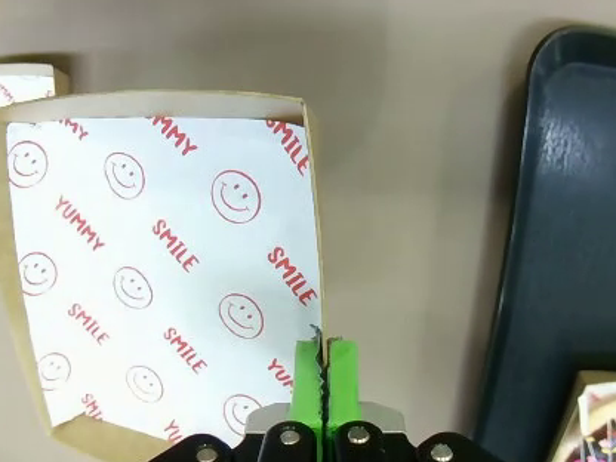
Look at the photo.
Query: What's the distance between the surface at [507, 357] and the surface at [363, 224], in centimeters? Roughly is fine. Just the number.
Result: 13
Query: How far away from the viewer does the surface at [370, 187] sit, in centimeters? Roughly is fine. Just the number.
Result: 31
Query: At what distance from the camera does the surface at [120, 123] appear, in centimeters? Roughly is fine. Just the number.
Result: 15
